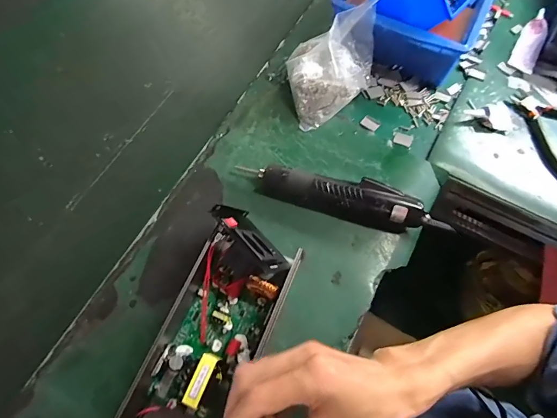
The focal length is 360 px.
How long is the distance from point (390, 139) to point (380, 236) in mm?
147

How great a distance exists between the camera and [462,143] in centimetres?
48.7

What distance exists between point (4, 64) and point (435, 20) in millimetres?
1096

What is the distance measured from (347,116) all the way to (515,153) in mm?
233

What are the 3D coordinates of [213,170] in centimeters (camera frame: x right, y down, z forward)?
(-8.7, -5.2, 47.5)

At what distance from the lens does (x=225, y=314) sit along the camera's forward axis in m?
0.39

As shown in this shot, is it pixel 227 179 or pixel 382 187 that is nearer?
pixel 382 187

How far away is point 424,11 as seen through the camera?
453 millimetres

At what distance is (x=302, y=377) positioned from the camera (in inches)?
9.30

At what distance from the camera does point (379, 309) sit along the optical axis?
1222 mm

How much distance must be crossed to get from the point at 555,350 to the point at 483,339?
2.58 inches

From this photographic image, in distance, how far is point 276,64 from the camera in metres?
0.55

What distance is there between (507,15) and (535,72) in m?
0.12

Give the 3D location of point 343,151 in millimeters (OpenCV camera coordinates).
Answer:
(91, -80, 492)

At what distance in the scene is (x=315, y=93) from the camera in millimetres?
478

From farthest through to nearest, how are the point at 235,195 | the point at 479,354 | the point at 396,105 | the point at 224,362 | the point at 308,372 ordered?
the point at 396,105 > the point at 235,195 > the point at 224,362 > the point at 479,354 > the point at 308,372

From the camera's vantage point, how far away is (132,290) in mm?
419

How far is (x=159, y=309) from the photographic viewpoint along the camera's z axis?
41.6cm

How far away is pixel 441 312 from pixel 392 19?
0.93 m

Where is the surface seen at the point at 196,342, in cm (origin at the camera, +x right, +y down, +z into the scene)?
(-8.9, 14.4, 38.8)

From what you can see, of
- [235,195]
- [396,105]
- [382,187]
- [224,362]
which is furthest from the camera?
[396,105]

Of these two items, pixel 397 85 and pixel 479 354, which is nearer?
pixel 479 354

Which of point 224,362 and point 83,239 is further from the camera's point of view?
point 83,239
